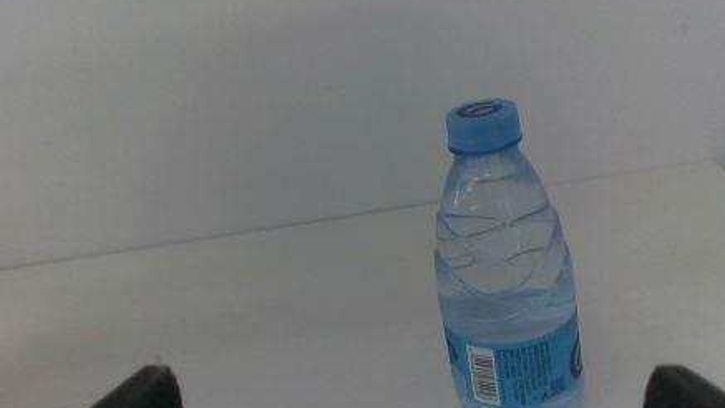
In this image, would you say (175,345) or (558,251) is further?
(175,345)

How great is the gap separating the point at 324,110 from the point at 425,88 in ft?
0.280

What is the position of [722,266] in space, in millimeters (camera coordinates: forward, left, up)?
(476, -229, -40)

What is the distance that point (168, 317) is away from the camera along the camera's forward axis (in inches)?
21.17

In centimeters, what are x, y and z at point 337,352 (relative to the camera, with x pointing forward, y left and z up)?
(46.5, 1.5, -9.2)

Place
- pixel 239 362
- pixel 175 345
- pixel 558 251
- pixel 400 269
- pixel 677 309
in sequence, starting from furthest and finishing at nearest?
pixel 400 269, pixel 175 345, pixel 239 362, pixel 677 309, pixel 558 251

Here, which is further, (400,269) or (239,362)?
(400,269)

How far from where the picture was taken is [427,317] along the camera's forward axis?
1.584 ft

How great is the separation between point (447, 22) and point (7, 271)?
0.434m

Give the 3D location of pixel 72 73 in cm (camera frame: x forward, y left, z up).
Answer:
(62.7, 23.9, 10.7)

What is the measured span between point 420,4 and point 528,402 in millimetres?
338

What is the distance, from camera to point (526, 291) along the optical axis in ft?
1.088

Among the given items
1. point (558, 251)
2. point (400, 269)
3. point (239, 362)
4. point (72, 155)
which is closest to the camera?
point (558, 251)

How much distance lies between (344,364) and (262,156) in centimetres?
24.8

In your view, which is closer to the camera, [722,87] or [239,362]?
[239,362]

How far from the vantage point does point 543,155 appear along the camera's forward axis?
625mm

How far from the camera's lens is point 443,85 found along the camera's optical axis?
1.985 feet

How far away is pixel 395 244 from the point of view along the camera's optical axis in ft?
1.915

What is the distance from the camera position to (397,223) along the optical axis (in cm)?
61.7

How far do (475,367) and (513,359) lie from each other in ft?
0.064

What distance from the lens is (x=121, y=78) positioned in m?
0.625

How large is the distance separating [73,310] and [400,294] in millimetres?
252

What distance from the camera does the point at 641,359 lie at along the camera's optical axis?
1.335ft
